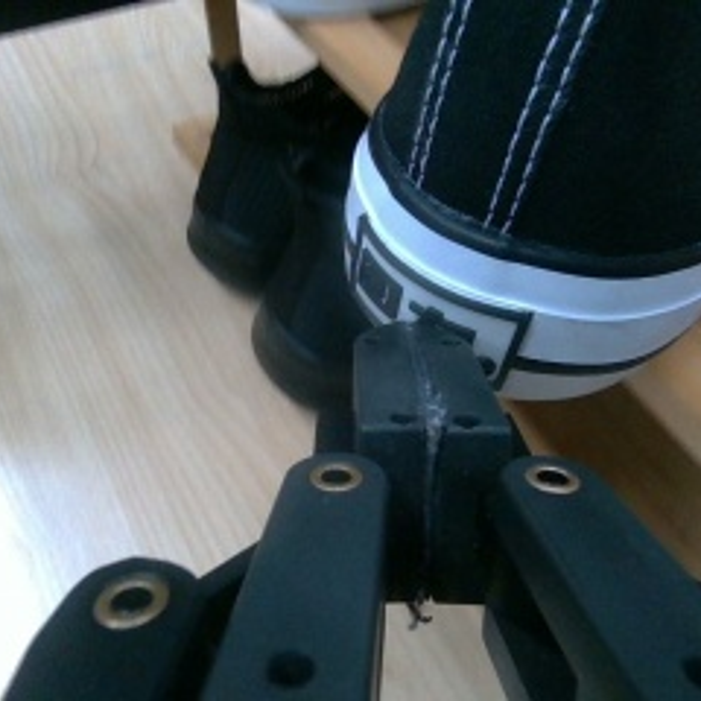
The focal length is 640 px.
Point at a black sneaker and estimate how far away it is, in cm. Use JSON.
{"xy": [278, 121], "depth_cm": 29.2}
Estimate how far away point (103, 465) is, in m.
0.317
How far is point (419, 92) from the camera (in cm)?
13.9
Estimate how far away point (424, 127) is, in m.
0.139
